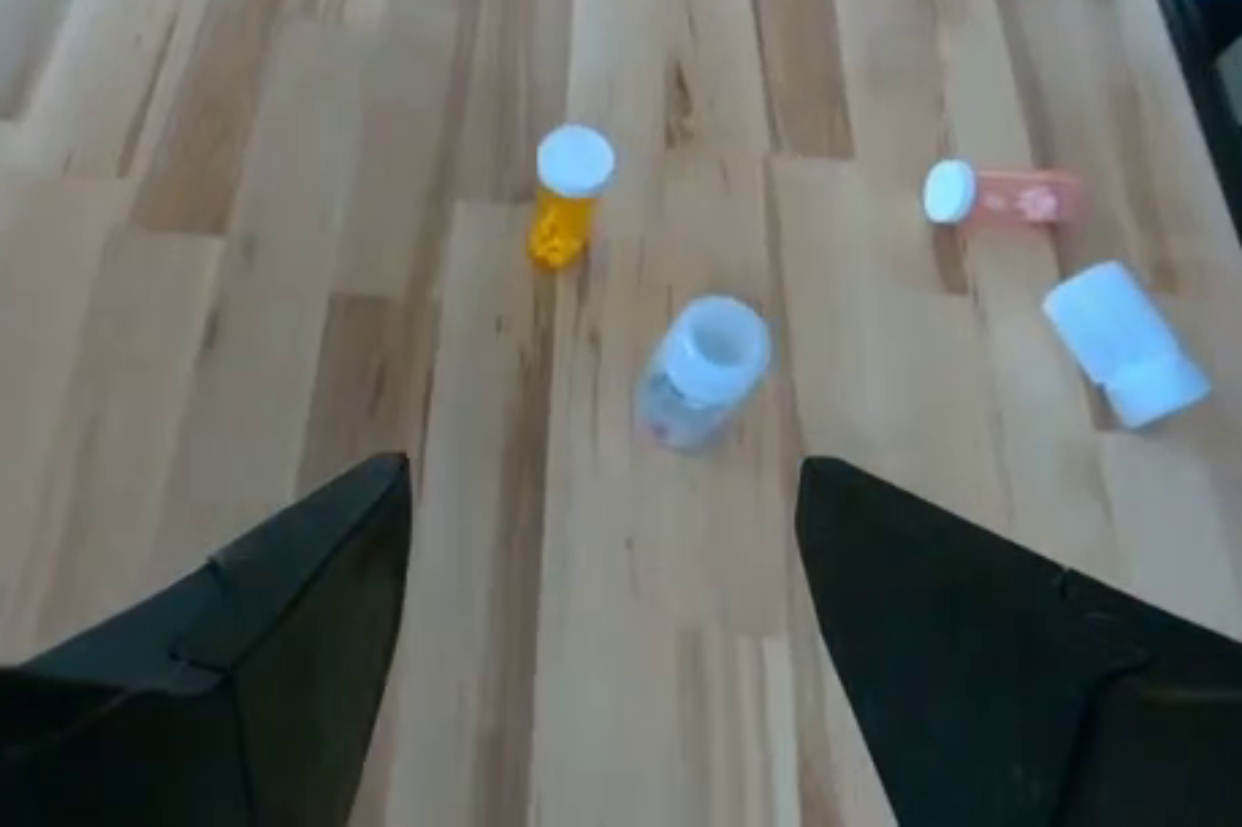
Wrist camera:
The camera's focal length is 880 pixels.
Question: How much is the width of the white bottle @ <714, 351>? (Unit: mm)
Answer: 33

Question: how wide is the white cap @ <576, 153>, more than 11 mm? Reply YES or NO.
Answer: YES.

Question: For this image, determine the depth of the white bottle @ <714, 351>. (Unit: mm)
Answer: 283

